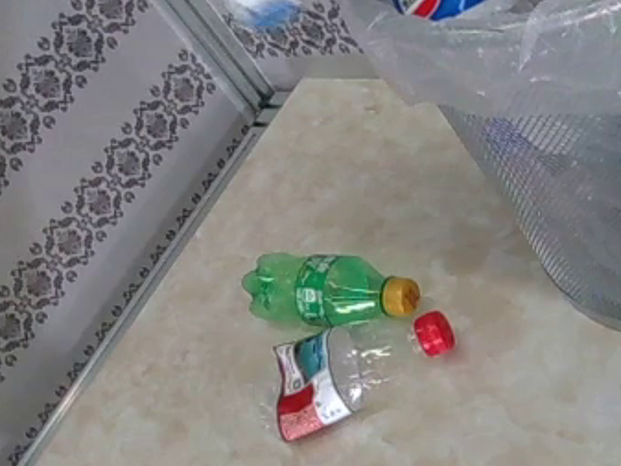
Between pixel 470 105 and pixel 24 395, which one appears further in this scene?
pixel 24 395

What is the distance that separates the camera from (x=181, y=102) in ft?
3.008

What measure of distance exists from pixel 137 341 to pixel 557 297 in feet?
1.452

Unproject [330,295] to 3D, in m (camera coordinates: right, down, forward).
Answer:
(0.016, 0.051, 0.579)

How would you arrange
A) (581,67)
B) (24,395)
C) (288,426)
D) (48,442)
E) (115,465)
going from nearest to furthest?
1. (581,67)
2. (288,426)
3. (115,465)
4. (48,442)
5. (24,395)

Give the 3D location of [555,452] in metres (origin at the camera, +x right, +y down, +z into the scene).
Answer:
(0.158, 0.142, 0.461)

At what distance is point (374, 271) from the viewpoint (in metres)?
0.591

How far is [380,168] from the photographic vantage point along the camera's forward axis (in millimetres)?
731

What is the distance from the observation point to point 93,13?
2.692ft

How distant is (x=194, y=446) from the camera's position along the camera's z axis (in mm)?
631

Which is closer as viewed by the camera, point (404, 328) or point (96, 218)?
point (404, 328)

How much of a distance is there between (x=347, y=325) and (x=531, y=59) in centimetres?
33.6

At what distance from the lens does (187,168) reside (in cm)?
93.6

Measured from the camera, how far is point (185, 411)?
0.665m

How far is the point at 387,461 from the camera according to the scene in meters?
0.520

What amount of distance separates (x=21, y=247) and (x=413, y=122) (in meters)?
0.447

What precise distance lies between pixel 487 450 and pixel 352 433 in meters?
0.110

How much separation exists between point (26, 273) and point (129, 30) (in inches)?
11.93

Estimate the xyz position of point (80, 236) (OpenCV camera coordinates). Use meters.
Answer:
(-0.271, 0.005, 0.846)

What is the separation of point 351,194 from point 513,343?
0.257m

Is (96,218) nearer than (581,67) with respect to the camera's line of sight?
No

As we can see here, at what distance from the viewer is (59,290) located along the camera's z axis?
83.8 cm

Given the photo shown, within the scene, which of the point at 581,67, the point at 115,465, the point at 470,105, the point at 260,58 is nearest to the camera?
the point at 581,67
